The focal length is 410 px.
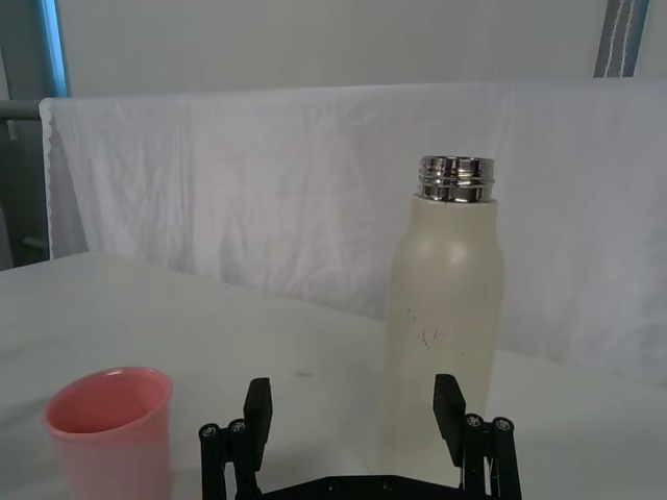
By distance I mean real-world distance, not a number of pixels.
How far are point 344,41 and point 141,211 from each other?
52.6cm

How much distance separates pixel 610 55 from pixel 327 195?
46.0cm

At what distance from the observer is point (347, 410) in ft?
1.210

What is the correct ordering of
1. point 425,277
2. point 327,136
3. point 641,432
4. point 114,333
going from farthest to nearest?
point 327,136 > point 114,333 > point 641,432 > point 425,277

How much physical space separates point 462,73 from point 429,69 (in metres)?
0.059

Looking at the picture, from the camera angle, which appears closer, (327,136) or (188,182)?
(327,136)

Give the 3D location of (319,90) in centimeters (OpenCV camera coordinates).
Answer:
(-2.5, -24.5, 60.1)

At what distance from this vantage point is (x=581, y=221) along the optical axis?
1.545 ft

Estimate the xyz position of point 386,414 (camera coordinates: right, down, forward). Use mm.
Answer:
(32, 101, 262)

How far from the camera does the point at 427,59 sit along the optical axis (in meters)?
0.731

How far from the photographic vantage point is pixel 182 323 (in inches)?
20.95

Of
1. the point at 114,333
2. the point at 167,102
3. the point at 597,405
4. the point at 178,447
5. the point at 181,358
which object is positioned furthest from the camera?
the point at 167,102

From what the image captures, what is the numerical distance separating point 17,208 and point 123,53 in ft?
2.274

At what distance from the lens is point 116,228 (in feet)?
2.879

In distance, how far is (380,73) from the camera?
775mm

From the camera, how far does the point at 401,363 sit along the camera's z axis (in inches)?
9.36

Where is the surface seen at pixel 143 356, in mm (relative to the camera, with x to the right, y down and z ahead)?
(-213, 111, 450)

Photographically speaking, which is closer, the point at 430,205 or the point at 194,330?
the point at 430,205

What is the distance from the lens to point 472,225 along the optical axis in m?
0.214

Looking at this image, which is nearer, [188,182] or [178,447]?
[178,447]

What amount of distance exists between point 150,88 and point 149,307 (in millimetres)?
741

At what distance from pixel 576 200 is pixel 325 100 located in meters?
0.354

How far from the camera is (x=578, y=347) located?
0.504 meters
